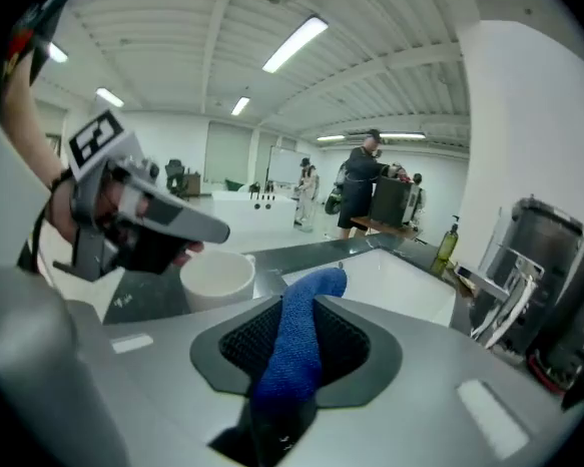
- is the spot at pixel (x=334, y=161) closer than 3.4 m to the camera
True or false?
- false
- Work out how far the spot at pixel (x=414, y=204) is from the camera's viewpoint.
- approximately 1.38 m
- What's the z-distance of the spot at pixel (x=328, y=238) from the camera?
- approximately 2.85 m
- Is the spot at pixel (x=204, y=137) nearer than 7 m to the camera or not? True or false?
- true
- Find out if the spot at pixel (x=324, y=88) is farther than 3.9 m from the camera
True or false?
- false
- Report the depth value at the spot at pixel (x=329, y=129).
- approximately 3.86 m
- Give me the depth of the spot at pixel (x=222, y=302).
- approximately 0.13 m
